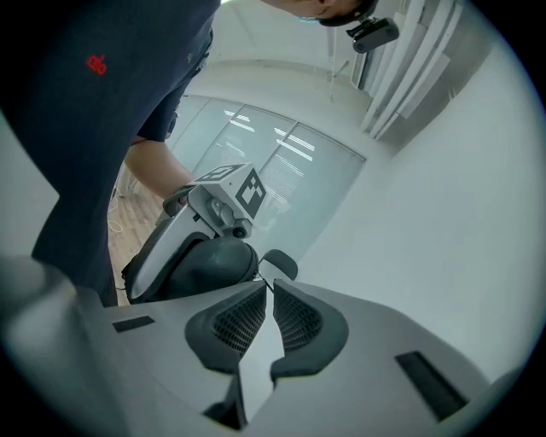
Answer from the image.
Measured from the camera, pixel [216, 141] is 1.98 metres away.
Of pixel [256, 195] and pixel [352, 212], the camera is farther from pixel [352, 212].
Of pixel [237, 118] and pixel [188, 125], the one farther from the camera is pixel [188, 125].
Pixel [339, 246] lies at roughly 1.30 metres from the camera.
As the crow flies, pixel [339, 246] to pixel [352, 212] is 0.43 metres.
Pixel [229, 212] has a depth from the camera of 0.16 metres.
